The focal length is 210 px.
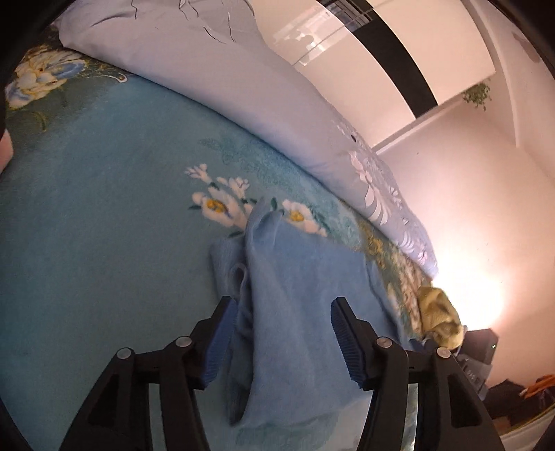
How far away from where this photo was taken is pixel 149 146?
0.19m

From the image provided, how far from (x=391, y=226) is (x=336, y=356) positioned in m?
0.50

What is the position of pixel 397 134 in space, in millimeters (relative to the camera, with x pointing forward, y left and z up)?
(2828, -1942, 1811)

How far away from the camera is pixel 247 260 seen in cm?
18.2

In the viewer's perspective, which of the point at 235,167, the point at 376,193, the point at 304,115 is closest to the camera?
the point at 235,167

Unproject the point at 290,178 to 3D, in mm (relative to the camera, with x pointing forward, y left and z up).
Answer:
(359, -16, 112)

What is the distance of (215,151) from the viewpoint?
0.853ft

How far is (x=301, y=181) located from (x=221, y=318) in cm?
33.4

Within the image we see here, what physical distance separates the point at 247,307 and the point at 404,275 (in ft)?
2.11

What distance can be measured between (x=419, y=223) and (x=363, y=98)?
106.8 centimetres

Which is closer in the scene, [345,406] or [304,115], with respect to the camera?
[345,406]

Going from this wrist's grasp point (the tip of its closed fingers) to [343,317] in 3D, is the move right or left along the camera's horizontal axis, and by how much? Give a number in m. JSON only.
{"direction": "right", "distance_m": 0.032}

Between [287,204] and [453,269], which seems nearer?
[287,204]

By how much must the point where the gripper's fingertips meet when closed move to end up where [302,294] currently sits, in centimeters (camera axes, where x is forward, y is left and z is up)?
(9.0, -2.3, -1.9)

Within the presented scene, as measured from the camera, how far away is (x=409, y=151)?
2.65 meters

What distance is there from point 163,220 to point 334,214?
1.077ft

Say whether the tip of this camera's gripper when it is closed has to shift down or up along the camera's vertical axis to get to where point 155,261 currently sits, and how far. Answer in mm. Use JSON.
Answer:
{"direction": "up", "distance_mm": 21}

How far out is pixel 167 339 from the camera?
0.427ft

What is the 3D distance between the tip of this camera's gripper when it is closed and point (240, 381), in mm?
84

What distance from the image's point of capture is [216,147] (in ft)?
0.86

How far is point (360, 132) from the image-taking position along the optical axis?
1.56 metres

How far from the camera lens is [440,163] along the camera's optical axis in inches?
85.66

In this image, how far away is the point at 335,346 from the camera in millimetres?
219

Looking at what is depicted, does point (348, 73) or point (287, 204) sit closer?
point (287, 204)

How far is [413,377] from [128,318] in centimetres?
17.1

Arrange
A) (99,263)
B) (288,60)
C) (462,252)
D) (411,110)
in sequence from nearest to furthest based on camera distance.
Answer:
1. (99,263)
2. (288,60)
3. (411,110)
4. (462,252)

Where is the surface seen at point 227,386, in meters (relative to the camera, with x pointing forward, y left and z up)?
(0.141, 0.043, -0.116)
